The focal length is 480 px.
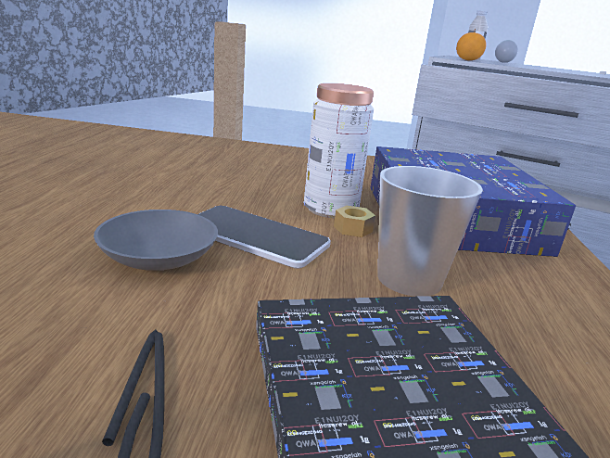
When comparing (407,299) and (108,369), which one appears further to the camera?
(407,299)

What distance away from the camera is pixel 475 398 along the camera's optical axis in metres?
0.270

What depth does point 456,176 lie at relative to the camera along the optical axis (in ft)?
1.406

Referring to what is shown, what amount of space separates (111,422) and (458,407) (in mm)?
189

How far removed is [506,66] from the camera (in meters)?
1.365

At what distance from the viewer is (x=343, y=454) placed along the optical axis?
0.225 meters

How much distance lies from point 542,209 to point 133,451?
0.443 metres

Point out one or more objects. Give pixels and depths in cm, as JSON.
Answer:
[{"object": "nut", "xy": [354, 223], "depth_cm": 51.6}, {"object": "cup", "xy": [422, 226], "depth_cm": 38.0}, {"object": "bowl", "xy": [156, 238], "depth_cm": 46.1}, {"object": "phone", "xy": [266, 236], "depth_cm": 48.0}]

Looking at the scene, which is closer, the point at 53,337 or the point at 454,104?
the point at 53,337

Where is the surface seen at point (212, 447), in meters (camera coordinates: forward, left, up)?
(0.250, 0.049, -0.116)

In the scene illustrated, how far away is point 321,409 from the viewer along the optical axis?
0.822ft

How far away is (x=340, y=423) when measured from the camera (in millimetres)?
243

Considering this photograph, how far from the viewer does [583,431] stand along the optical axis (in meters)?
0.286

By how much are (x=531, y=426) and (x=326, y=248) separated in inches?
10.39

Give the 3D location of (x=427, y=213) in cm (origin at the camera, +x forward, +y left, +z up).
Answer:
(37.4, -9.6, 1.2)

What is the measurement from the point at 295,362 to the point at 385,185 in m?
0.175

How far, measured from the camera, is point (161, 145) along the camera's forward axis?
0.793m

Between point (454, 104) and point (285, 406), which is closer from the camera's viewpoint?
point (285, 406)
